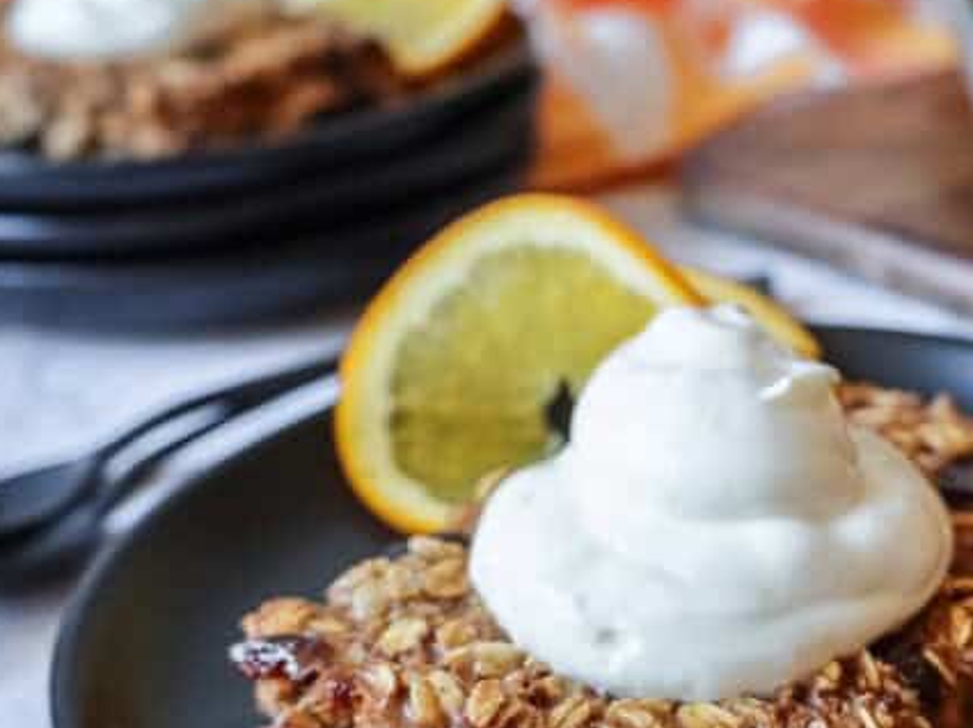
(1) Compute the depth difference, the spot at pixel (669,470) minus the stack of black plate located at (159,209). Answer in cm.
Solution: -18.4
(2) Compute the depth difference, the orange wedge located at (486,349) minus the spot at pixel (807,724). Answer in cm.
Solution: 8.8
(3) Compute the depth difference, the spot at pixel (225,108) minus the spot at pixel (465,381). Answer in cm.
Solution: 12.5
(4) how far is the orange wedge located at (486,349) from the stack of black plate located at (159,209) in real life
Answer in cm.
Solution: 13.8
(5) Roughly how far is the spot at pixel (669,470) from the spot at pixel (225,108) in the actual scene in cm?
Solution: 24.1
